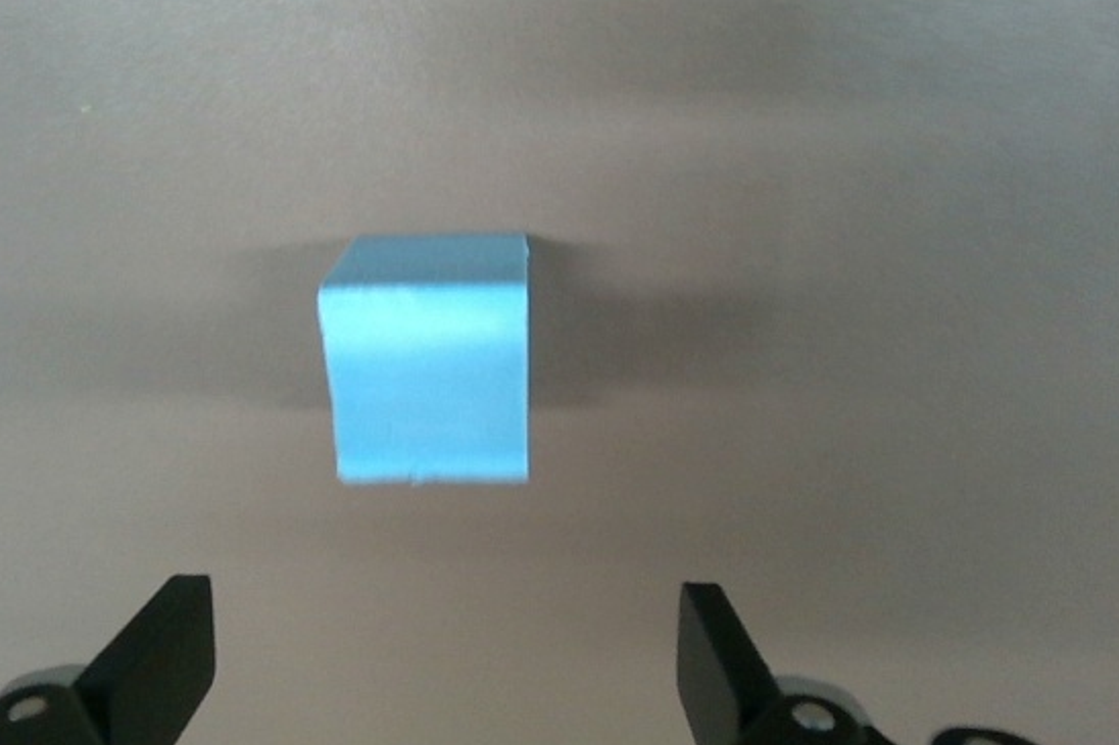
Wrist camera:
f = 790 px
In reality, the small light sky-blue matte cube is 5.7 centimeters wide.
